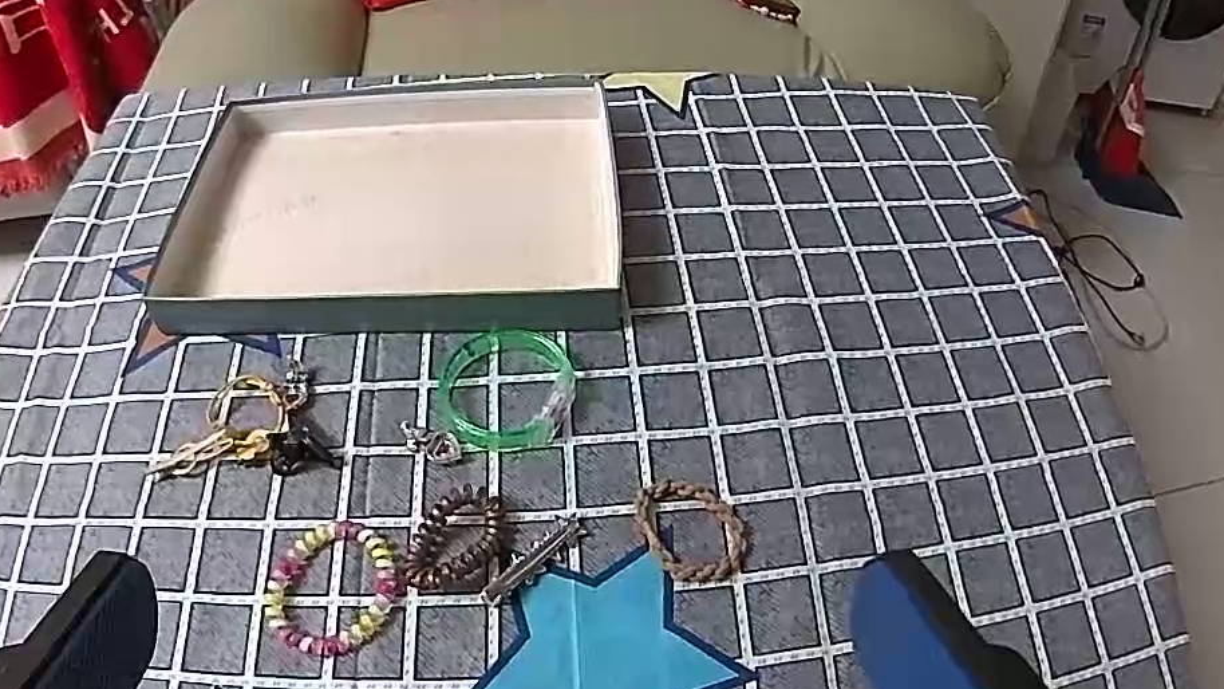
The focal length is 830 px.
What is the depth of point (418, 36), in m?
0.905
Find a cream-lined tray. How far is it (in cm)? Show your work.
Location: (370, 205)
Edges: (177, 211), (618, 205)
Size in pixels = √((618 − 177)² + (211 − 205)²) = 441 px
Actual size ≈ 30.1 cm
Distance from the camera = focal length × actual size / size in pixels = 830 × 30.1 / 441 = 56.7 cm
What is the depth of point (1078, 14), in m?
1.284
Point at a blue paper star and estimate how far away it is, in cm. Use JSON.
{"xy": [600, 653], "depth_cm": 35.5}
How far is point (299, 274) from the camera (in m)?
0.518
